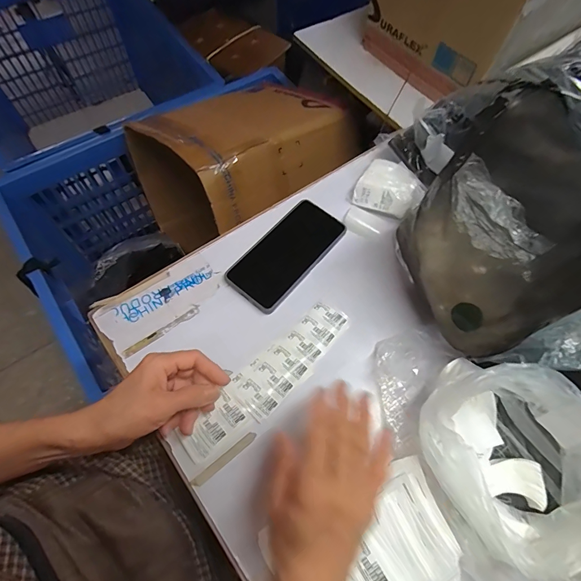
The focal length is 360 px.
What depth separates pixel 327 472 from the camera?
0.874 ft

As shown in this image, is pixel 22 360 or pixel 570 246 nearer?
pixel 570 246

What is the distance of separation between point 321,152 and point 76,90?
1263 mm

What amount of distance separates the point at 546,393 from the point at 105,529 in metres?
0.440

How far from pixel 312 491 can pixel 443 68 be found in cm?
75.0

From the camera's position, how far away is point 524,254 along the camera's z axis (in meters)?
0.308

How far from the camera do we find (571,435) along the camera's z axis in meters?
0.291

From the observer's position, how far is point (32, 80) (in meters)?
1.371

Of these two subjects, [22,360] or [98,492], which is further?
[22,360]

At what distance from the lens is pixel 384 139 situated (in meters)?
0.545

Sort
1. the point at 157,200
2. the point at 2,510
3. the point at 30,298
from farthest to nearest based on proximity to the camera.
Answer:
the point at 30,298 > the point at 157,200 > the point at 2,510

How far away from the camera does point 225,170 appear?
27.14 inches

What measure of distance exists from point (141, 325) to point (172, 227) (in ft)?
2.603

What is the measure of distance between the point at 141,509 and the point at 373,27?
0.923m

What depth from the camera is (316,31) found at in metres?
0.798

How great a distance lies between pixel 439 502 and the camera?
34.1 centimetres

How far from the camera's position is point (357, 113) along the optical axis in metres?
0.854

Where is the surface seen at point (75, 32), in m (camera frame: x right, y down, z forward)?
(-0.781, -0.940, 1.298)

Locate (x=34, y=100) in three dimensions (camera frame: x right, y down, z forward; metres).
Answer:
(-1.014, -0.755, 1.413)

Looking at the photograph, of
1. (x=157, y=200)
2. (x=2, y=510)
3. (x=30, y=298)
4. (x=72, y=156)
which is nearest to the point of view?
(x=2, y=510)

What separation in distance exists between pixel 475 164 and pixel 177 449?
0.419 metres

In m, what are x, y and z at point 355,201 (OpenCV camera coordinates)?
(0.091, -0.126, 0.505)
